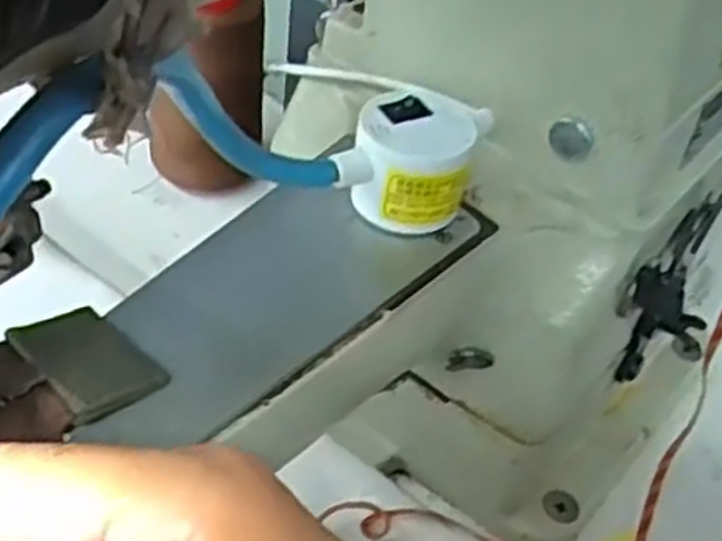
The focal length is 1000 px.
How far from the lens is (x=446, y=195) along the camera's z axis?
30.1cm

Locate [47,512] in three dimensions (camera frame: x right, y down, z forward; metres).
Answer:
(-0.062, 0.048, 0.197)

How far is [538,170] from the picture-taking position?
334 mm

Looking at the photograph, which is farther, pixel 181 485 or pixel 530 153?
pixel 530 153

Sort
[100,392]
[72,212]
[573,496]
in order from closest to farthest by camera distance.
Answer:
[100,392], [573,496], [72,212]

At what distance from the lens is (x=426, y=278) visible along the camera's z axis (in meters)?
0.302

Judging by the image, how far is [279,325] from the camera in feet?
0.921

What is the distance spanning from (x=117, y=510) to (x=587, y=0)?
202 millimetres

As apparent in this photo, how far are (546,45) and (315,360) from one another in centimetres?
12.5

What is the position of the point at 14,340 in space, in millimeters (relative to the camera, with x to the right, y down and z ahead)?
(-88, 18, 254)

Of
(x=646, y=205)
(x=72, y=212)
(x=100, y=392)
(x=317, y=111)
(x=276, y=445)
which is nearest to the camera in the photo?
(x=100, y=392)

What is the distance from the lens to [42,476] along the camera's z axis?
197mm

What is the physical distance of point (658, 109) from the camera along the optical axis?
0.984ft

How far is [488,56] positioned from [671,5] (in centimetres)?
6.6

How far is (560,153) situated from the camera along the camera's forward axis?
32.5cm

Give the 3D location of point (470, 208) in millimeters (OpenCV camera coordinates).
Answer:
(36, -21, 328)

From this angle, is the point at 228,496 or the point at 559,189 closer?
the point at 228,496

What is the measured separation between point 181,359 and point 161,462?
71mm

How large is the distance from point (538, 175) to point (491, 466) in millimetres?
136

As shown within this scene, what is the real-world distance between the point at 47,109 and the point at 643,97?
198 millimetres

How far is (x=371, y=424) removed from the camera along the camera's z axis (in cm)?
43.0

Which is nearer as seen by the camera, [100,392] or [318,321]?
[100,392]

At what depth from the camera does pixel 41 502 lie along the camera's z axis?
0.646 feet
